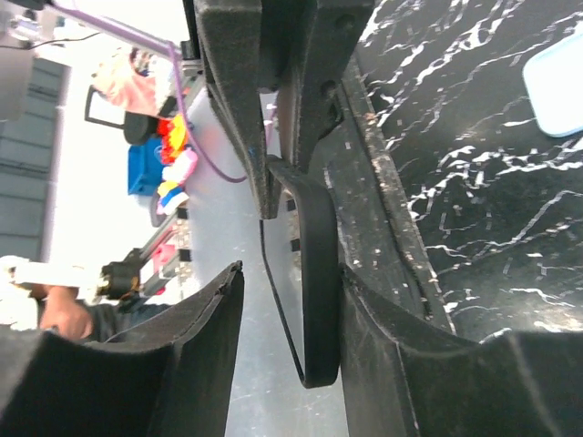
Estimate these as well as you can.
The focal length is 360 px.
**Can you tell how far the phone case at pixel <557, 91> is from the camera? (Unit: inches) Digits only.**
11.3

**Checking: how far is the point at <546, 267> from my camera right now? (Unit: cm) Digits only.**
28.1

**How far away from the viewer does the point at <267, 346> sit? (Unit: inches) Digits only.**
21.5

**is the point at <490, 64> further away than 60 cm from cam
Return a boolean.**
false

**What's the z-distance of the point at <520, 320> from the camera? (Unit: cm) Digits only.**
29.0

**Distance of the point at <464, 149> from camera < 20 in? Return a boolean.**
true

